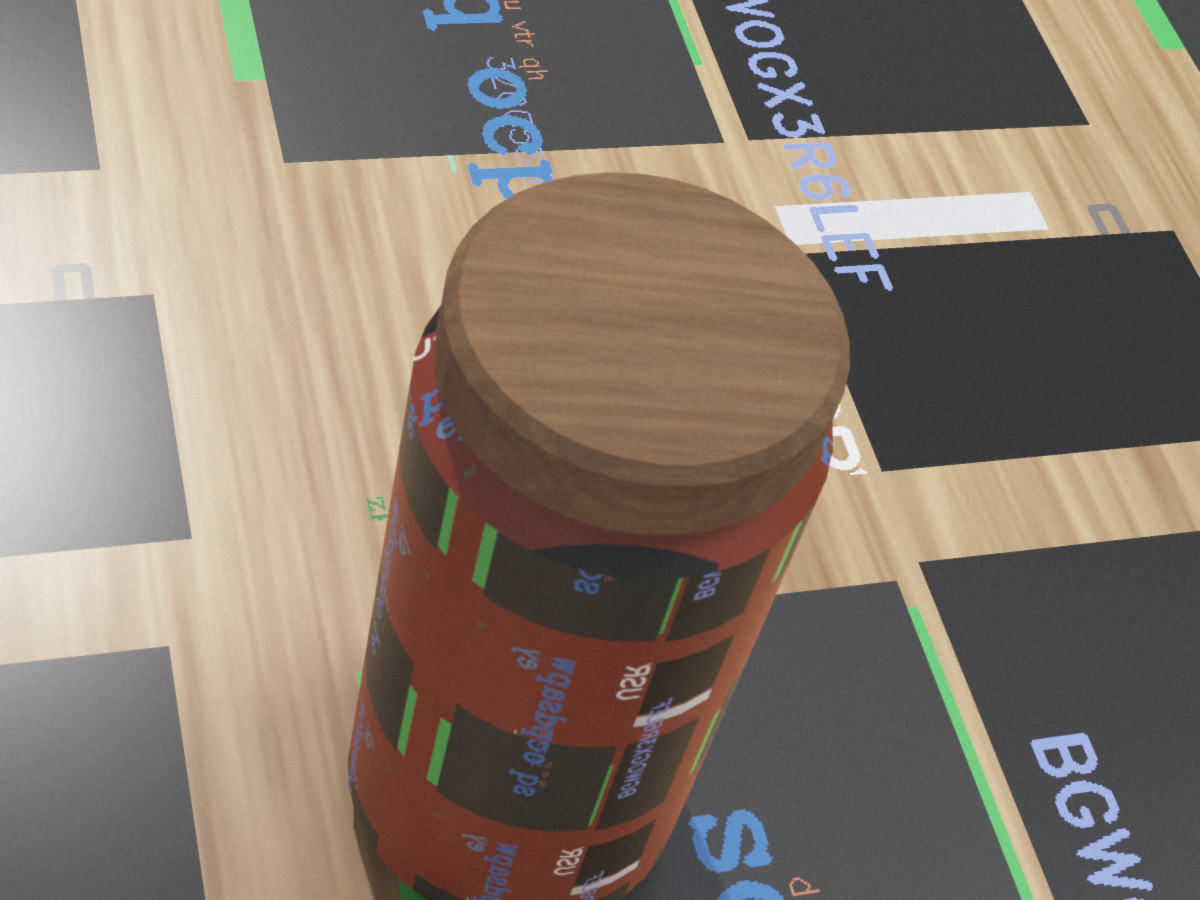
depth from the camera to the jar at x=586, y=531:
28 cm
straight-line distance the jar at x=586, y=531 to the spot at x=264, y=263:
20 cm
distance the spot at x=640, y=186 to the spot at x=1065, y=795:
18 cm
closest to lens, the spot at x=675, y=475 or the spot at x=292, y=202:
The spot at x=675, y=475
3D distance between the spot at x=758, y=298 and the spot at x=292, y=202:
21 cm
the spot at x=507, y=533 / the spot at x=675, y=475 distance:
3 cm
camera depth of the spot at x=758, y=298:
29 cm
